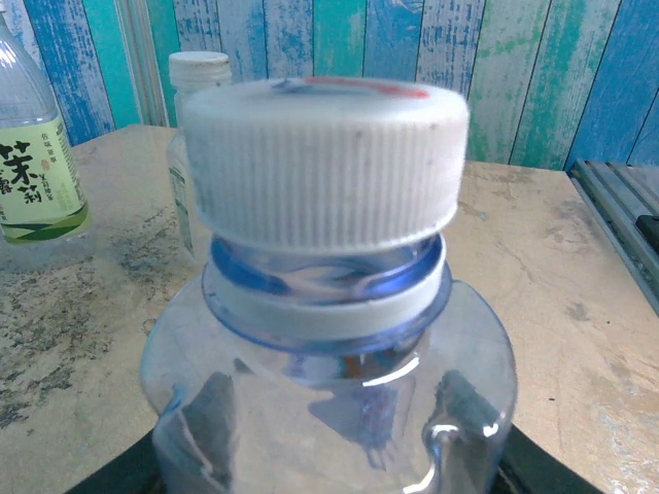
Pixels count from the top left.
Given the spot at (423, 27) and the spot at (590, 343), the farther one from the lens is the spot at (423, 27).
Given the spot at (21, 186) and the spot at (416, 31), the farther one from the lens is the spot at (416, 31).
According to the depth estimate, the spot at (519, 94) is 583 mm from the camera.
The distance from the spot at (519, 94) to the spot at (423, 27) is 170 mm.
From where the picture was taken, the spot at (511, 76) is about 573 mm away.
